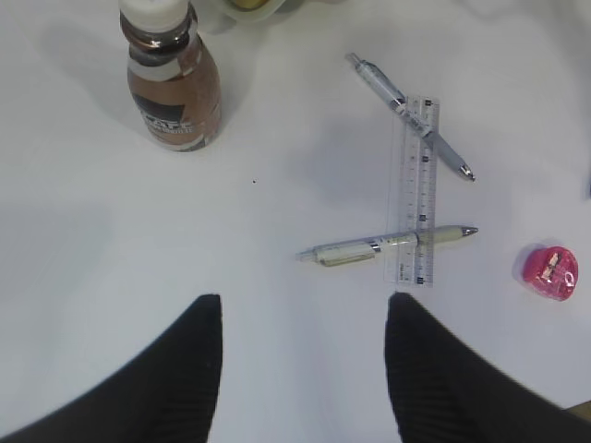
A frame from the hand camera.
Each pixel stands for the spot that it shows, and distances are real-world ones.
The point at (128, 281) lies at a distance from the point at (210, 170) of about 103 mm.
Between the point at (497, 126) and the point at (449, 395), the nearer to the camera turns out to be the point at (449, 395).
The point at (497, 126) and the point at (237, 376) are 300 mm apart.
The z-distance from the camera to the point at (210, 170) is 359 mm.
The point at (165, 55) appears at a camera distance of 237 mm.
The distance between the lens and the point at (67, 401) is 314 mm.
